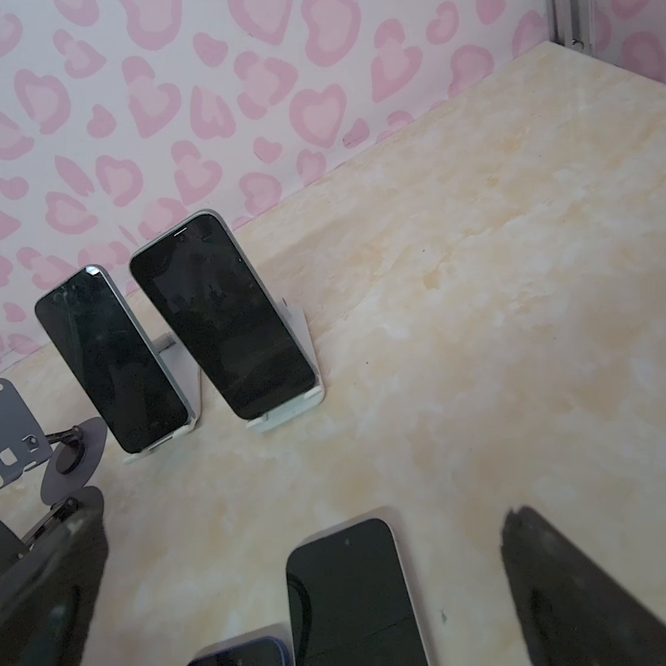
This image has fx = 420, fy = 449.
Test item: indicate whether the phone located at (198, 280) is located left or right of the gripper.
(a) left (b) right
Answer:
a
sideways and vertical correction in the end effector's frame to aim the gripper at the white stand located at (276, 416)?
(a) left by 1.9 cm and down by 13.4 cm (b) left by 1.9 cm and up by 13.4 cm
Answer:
a
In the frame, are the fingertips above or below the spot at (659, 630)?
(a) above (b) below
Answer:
a
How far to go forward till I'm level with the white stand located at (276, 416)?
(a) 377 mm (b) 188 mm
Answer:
b
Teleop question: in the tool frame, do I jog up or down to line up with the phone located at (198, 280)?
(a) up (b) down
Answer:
b
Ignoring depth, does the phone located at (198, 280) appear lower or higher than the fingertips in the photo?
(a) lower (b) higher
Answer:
b
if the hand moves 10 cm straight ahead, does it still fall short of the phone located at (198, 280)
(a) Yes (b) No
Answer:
a
